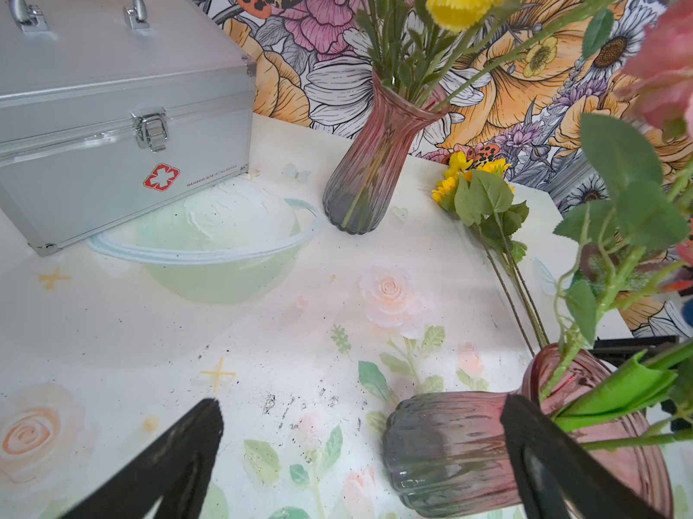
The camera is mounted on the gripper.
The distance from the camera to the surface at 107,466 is 0.254 m.
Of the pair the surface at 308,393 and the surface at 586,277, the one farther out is the surface at 308,393.
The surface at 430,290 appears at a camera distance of 0.459 m.
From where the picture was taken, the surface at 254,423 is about 0.299 m away.
